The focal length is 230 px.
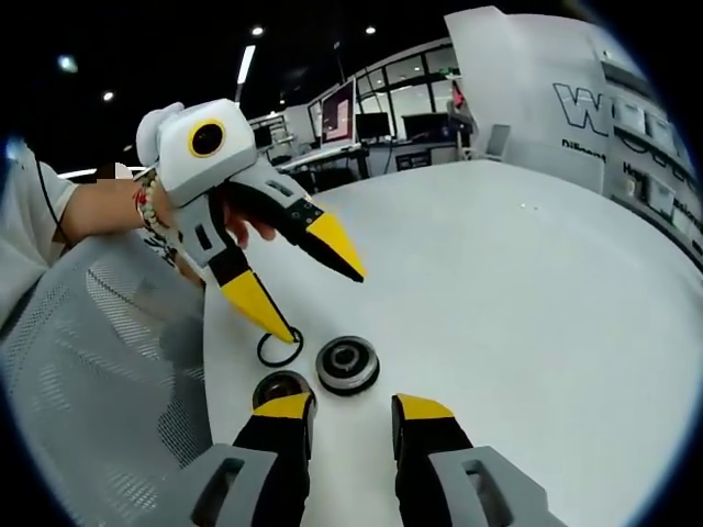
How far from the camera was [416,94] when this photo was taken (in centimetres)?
264.6

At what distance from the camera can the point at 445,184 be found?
0.523 m

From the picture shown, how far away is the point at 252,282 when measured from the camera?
120 mm

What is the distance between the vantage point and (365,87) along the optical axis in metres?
3.160

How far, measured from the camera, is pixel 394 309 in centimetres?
20.5

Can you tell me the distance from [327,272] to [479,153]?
2.405 m

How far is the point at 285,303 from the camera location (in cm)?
24.0

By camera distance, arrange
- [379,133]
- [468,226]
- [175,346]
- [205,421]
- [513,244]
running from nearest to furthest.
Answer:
[205,421], [175,346], [513,244], [468,226], [379,133]

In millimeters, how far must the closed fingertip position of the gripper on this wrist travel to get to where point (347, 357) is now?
28

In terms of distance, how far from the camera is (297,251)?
1.096ft

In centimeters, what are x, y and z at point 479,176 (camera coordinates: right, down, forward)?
(39.5, -33.4, 59.5)

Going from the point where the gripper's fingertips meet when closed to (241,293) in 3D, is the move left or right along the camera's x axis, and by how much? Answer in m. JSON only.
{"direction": "left", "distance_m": 0.066}

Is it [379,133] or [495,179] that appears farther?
[379,133]

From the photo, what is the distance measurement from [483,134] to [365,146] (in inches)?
72.28

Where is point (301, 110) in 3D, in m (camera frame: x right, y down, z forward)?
(-1.192, -3.966, 4.160)

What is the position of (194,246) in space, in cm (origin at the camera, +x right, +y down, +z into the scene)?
(-10.3, -2.4, 12.4)

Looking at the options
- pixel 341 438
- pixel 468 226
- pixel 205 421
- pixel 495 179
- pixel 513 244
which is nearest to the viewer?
pixel 341 438

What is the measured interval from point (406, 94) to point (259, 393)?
165.69 inches

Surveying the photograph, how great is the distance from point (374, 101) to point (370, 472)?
463.9 cm

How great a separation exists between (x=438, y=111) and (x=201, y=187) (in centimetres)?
366.1

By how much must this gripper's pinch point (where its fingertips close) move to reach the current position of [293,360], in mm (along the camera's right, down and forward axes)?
(-52, 1, 51)

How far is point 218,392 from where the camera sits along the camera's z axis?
0.155 m

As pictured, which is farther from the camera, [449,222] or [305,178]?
[305,178]

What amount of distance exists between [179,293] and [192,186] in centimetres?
20.4

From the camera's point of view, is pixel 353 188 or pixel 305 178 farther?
pixel 305 178

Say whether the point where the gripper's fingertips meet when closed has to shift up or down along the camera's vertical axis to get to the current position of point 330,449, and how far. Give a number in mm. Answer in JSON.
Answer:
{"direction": "down", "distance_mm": 40}

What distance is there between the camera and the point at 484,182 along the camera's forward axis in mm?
521
